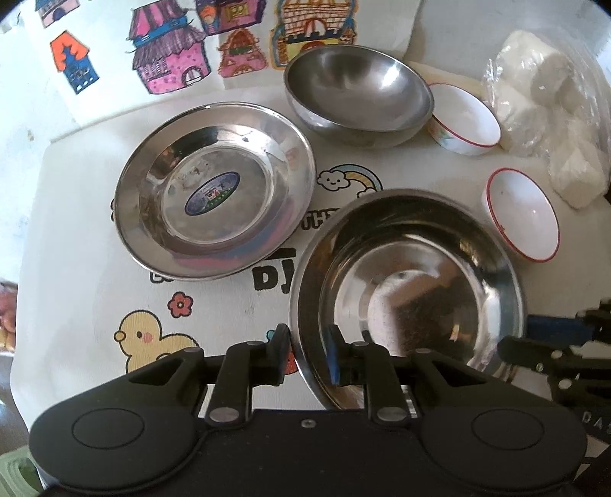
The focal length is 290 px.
The deep steel bowl at (x=359, y=99) has a depth from the camera of 22.2 centimeters.
Seen from the camera, the large steel plate at (x=412, y=291) lies at a depth of 18.1 centimeters.
In the real scene, the cartoon-printed mat at (x=76, y=268) and the point at (x=143, y=318) are separated by 9.1 centimeters, point to point.
Relative to the camera, the cartoon-printed mat at (x=76, y=268) sits at a depth of 19.2 centimeters.
Measured from the camera, the point at (x=374, y=414) is 5.8 centimeters away.
The camera depth at the point at (x=206, y=237) is 20.4 centimeters.
Straight-line distance, the large steel plate at (x=412, y=291) to the deep steel bowl at (x=359, y=99): 17.1 centimeters.
From the viewpoint of this photo, the point at (x=522, y=303) is 14.9 centimeters away.
